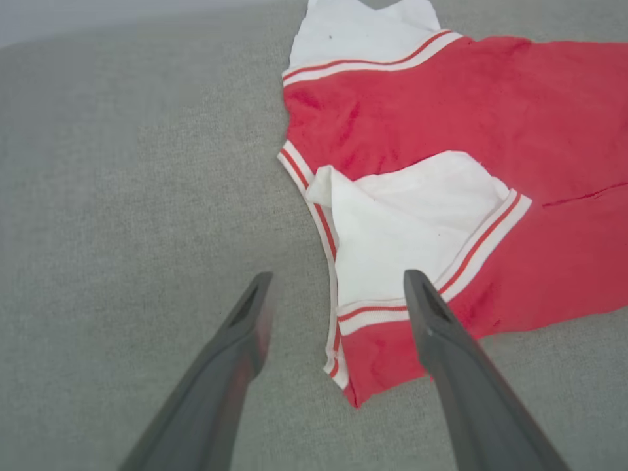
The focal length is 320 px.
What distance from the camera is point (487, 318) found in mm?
199

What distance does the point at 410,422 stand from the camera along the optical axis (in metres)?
0.204

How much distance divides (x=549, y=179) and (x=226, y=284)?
0.832 ft

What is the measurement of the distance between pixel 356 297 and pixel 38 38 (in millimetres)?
380

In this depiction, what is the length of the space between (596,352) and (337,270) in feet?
0.642

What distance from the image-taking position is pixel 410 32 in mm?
267

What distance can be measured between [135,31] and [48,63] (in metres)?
0.081

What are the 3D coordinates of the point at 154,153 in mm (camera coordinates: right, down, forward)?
(-121, -63, 253)

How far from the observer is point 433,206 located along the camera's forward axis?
21.4cm

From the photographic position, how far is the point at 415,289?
3.62 inches

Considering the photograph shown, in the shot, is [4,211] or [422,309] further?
[4,211]

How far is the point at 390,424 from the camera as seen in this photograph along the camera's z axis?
20.4 cm

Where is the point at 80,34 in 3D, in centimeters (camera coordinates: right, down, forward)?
(-21.9, -18.9, 30.6)

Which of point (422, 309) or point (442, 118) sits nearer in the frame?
point (422, 309)

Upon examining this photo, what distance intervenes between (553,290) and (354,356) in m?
0.148

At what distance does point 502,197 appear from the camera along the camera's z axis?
0.702 ft

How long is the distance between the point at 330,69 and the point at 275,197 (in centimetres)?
11.8

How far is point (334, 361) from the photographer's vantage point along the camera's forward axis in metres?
0.205

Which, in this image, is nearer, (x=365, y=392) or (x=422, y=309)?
(x=422, y=309)

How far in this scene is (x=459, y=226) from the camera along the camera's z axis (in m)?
0.212

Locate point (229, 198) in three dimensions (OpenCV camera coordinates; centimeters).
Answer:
(-6.1, -2.7, 23.9)
